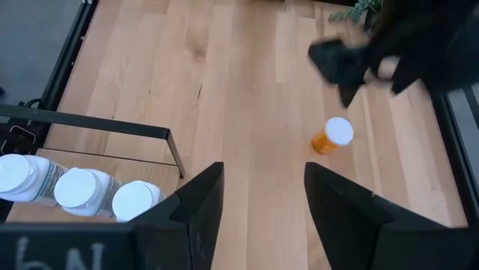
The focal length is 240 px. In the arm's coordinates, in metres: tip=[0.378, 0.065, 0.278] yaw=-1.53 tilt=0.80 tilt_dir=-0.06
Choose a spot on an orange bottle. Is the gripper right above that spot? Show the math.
Orange bottle: pixel (331, 135)
Going straight down, the gripper lands at: (225, 227)
Gap right in the image ~ 0.156 m
Gap up in the image ~ 0.130 m
Image right, in the arm's axes = (cos(yaw), sin(yaw)) = (cos(-1.53), sin(-1.53)) = (0.041, -0.999)
Image up, in the arm's axes = (-sin(yaw), cos(yaw)) = (0.999, 0.041)
Move = gap right * image right + gap up * image up = 0.156 * (0.041, -0.999) + 0.130 * (0.999, 0.041) = (0.136, -0.151) m
Goal = tip + move = (0.378, 0.065) + (0.136, -0.151) = (0.514, -0.086) m
Length of the move = sqrt(0.136**2 + (-0.151)**2) = 0.203 m
Lined up (within 0.02 m)? 0.203 >= 0.02, so no
